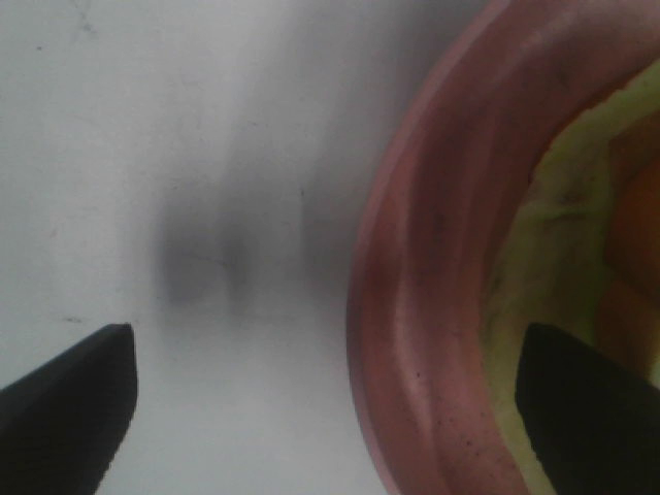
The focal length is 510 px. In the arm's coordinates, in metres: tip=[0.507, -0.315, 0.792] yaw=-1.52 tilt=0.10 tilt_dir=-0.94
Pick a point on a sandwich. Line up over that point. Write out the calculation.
Sandwich: at (588, 248)
Spot straight below the gripper: (316, 291)
Gap right in the image ≈ 0.064 m
Gap up in the image ≈ 0.024 m
Image right, in the arm's axes = (cos(yaw), sin(yaw)) = (cos(-1.52), sin(-1.52)) = (0.051, -0.999)
Image up, in the arm's axes = (-sin(yaw), cos(yaw)) = (0.999, 0.051)
Move = gap right × image right + gap up × image up = 0.064 × (0.051, -0.999) + 0.024 × (0.999, 0.051) = (0.027, -0.063) m
Goal = tip + move = (0.507, -0.315) + (0.027, -0.063) = (0.534, -0.378) m
Distance to move = √(0.027² + (-0.063)²) = 0.069 m
Lined up before the move (within 0.02 m)? 0.069 ≥ 0.02, so no
